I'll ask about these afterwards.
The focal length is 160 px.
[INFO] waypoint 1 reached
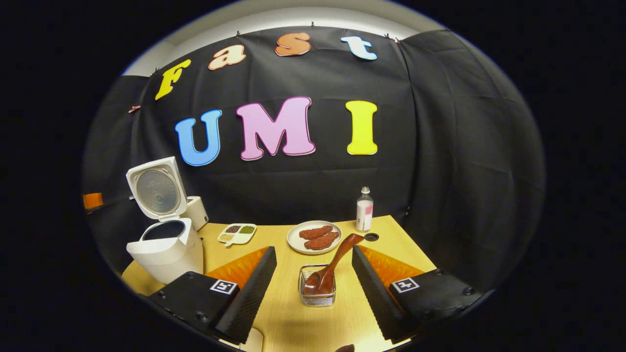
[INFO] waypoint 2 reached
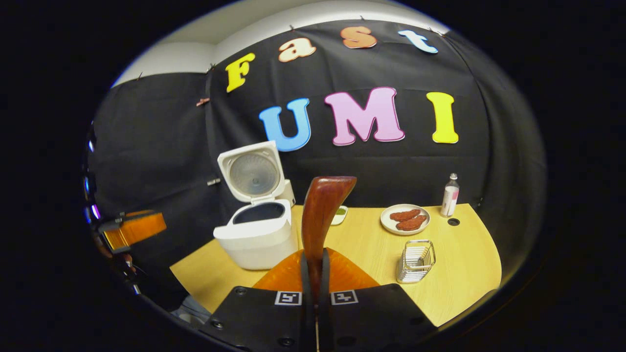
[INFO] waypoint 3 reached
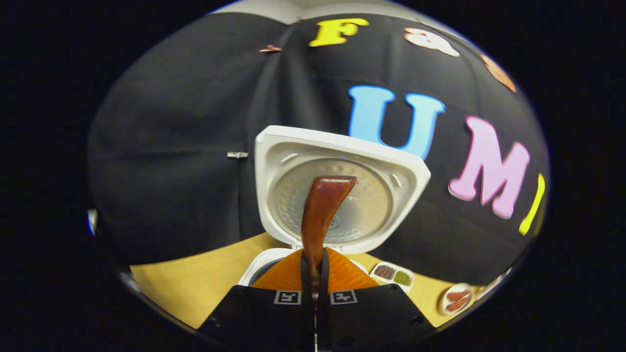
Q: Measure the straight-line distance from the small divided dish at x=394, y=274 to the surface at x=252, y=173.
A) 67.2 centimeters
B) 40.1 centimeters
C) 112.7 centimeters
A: A
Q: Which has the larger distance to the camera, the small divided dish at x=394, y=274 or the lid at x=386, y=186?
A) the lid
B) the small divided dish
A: B
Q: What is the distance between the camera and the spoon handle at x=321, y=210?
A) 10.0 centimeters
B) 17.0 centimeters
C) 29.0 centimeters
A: A
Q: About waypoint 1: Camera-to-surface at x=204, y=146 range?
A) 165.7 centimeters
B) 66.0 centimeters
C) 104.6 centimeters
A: B
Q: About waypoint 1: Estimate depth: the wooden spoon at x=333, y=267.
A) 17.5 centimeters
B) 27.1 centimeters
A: B
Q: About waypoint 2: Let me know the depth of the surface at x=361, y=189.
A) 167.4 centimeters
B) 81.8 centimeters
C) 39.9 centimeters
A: B
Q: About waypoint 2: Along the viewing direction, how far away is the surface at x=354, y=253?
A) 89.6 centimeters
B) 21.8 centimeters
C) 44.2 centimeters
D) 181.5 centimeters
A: C
